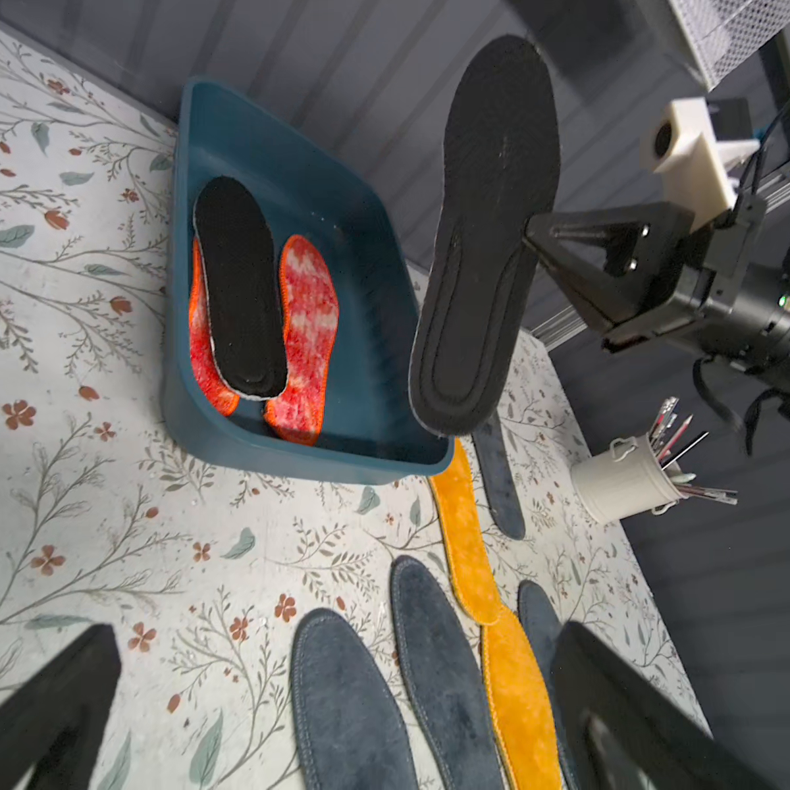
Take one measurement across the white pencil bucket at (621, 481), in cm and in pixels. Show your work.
True size ≈ 11.2 cm
Edges: (587, 509), (658, 463)
Apparent size = sqrt((658 - 587)^2 + (509 - 463)^2) = 85 px
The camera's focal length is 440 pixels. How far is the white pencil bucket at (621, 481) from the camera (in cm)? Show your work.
Distance = focal length * true size / apparent size = 440 * 11.2 / 85 = 58.0 cm
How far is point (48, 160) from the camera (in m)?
0.339
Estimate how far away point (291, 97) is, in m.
0.487
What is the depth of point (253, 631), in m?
0.276
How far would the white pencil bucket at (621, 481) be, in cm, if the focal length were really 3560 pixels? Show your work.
Distance = focal length * true size / apparent size = 3560 * 11.2 / 85 = 469.1 cm
